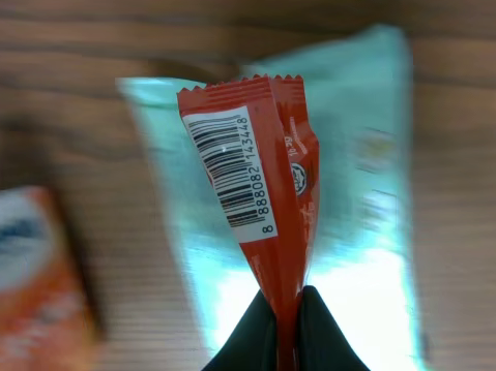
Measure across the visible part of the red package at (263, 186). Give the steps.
Real size ≈ 5.8 cm
Edges: (237, 82), (296, 320)
Size in the image = √((296 - 237)² + (320 - 82)²) = 245 px
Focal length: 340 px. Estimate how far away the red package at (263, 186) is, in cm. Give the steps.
Depth = focal length · real size / size in the image = 340 · 5.8 / 245 = 8.0 cm
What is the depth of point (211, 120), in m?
0.08
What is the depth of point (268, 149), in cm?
7.9
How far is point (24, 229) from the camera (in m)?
0.11
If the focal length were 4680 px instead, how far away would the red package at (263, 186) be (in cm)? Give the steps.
Depth = focal length · real size / size in the image = 4680 · 5.8 / 245 = 110.8 cm
